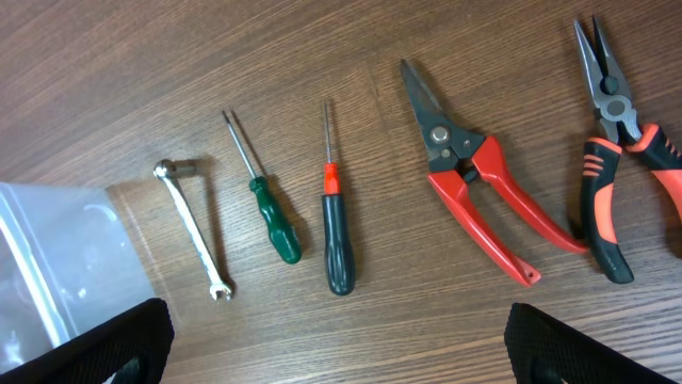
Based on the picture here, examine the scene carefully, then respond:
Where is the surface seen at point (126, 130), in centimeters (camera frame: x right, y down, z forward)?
(-19.8, -5.6, 32.2)

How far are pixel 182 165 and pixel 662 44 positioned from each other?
348 millimetres

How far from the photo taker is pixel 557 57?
22.6 centimetres

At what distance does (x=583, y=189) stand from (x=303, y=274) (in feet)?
0.677

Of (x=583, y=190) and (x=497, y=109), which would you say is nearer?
(x=583, y=190)

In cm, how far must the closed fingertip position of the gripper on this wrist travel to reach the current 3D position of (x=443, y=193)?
16.1

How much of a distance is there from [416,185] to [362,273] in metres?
0.079

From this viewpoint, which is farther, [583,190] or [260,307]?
[260,307]

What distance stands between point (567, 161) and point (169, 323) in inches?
9.66

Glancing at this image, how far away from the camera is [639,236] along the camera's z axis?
219mm

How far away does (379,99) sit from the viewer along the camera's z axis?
258 mm

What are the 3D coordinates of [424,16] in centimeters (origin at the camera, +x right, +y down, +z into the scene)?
(6.2, -12.5, 24.7)

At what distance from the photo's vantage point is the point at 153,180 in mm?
316

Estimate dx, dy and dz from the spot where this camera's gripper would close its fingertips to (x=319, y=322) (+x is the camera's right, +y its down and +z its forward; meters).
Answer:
(-0.015, 0.072, 0.185)

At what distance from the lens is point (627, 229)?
220 mm

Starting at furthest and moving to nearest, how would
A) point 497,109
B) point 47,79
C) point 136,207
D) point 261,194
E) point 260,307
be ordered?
point 47,79
point 136,207
point 260,307
point 261,194
point 497,109

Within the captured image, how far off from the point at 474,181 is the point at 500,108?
0.175 ft

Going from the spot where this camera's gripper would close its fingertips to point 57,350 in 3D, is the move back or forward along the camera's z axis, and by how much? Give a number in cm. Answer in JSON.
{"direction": "back", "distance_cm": 3.0}

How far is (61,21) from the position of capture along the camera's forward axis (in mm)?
336

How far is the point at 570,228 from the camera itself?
0.752 ft

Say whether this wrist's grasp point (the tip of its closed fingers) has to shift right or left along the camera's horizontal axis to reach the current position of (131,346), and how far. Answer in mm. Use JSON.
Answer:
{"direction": "left", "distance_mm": 46}

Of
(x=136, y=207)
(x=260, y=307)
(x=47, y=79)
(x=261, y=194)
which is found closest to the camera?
(x=261, y=194)

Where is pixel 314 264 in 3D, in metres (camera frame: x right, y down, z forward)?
(-0.018, 0.059, 0.278)

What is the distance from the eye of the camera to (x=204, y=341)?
310 millimetres

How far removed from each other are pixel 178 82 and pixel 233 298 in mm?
195

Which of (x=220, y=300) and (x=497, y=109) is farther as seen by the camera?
(x=220, y=300)

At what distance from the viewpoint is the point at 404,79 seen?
0.808ft
